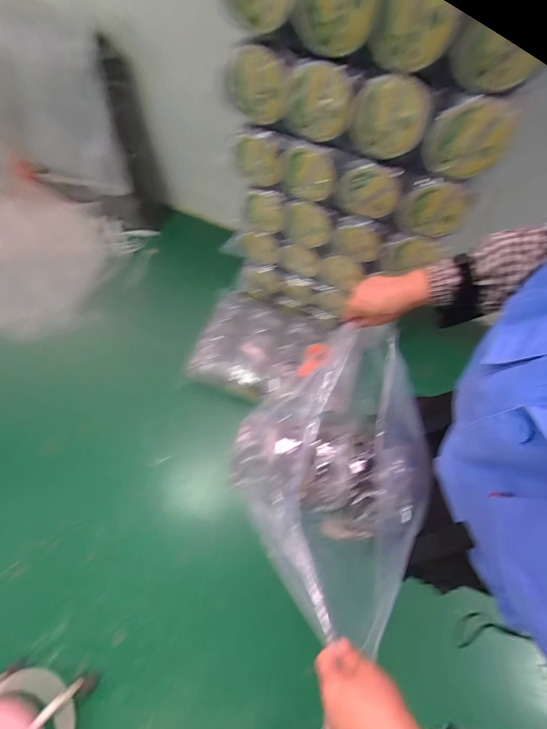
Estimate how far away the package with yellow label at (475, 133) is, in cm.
70.2
